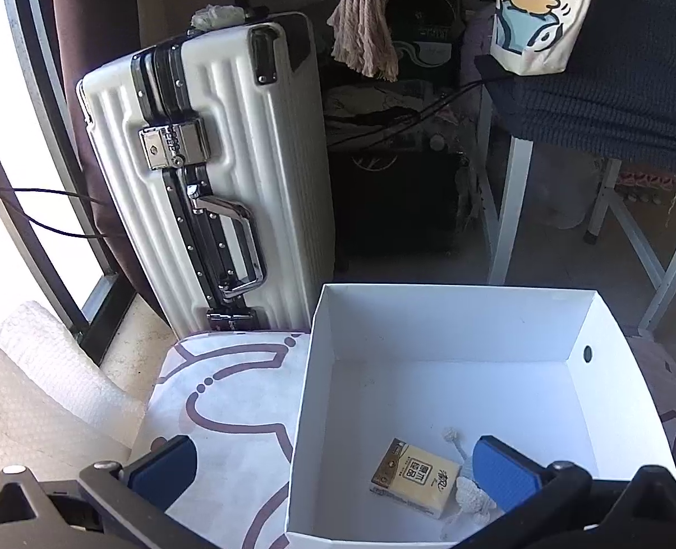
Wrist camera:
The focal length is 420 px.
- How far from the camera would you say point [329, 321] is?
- Somewhere near 45.3 cm.
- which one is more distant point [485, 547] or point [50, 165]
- point [50, 165]
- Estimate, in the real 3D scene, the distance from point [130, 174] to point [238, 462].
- Just about 34.0 cm.
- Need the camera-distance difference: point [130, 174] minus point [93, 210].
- I'd say -9.1 cm.
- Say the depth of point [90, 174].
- Maybe 49.2 cm.
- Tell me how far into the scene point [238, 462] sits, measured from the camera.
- 40.0 cm, roughly.
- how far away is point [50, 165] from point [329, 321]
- That's roughly 43.5 cm.
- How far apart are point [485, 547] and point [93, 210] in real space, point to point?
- Close to 60.4 cm.
